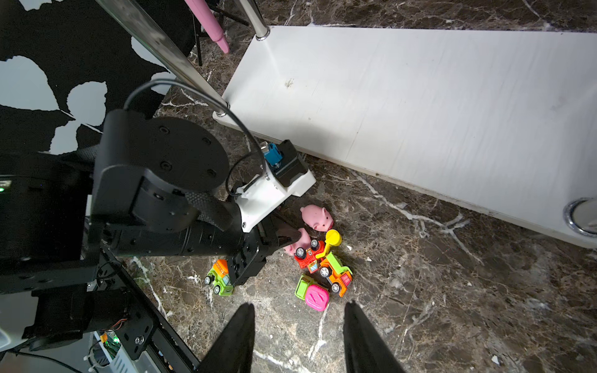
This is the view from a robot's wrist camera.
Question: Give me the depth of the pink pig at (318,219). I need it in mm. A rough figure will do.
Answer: 301 millimetres.

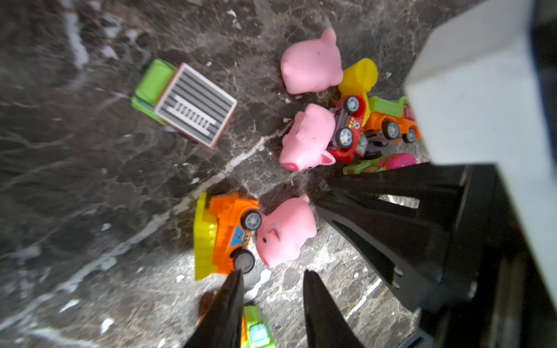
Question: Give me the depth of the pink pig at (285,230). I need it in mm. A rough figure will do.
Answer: 123 millimetres.

